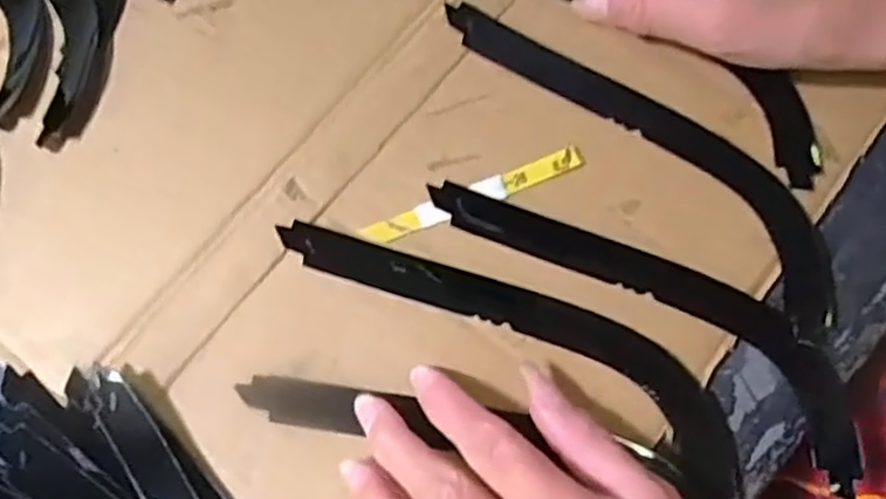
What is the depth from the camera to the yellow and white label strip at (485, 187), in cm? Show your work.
Edge pixels: (363, 239), (583, 156)
Real size across the line of sight ≈ 9.9 cm
Size in pixels = √((583 − 363)² + (239 − 156)²) = 235 px
Focal length ≈ 750 px
Depth = focal length × real size / size in pixels = 750 × 9.9 / 235 = 31.6 cm
